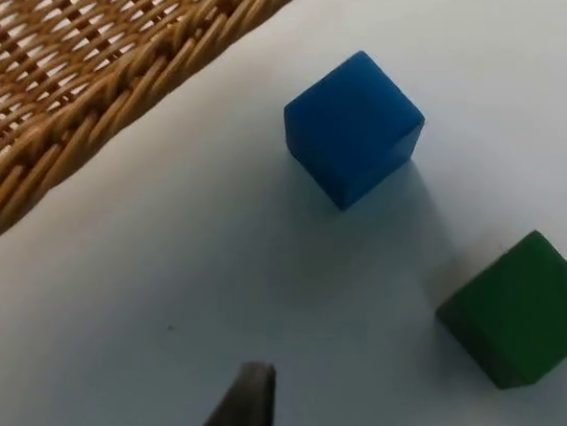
the spot at pixel [59, 123] or the spot at pixel [165, 222] nearer camera = the spot at pixel [59, 123]
more distant: the spot at pixel [133, 71] or the spot at pixel [213, 72] = the spot at pixel [213, 72]
depth reading for the spot at pixel [473, 26] = 0.375 m
the spot at pixel [207, 20] compared to the spot at pixel [372, 274], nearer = the spot at pixel [207, 20]
